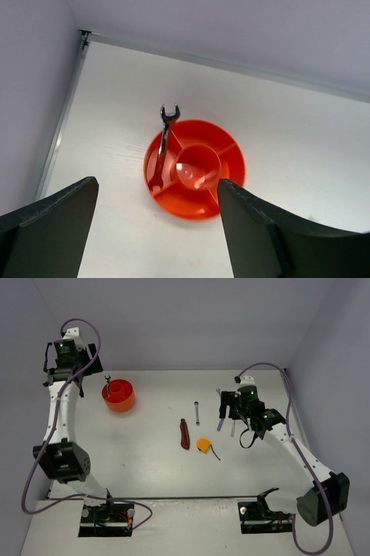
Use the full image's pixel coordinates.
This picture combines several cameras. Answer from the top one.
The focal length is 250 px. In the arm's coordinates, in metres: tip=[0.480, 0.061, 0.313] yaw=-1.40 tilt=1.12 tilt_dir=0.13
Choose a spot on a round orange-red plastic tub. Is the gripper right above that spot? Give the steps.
Round orange-red plastic tub: at (192, 213)
Going straight down, the gripper lands at: (147, 203)
Offset right in the image ≈ 0.071 m
Offset up in the image ≈ -0.017 m
Image right, in the arm's axes = (cos(yaw), sin(yaw)) = (cos(-1.40), sin(-1.40)) = (0.170, -0.985)
Image up, in the arm's axes = (-sin(yaw), cos(yaw)) = (0.985, 0.170)
Move = offset right × image right + offset up × image up = 0.071 × (0.170, -0.985) + (-0.017) × (0.985, 0.170) = (-0.005, -0.073) m
Target = tip + move = (0.480, 0.061) + (-0.005, -0.073) = (0.475, -0.012) m
Length of the move = √((-0.005)² + (-0.073)²) = 0.073 m
Lined up (within 0.02 m)? 0.073 ≥ 0.02, so no
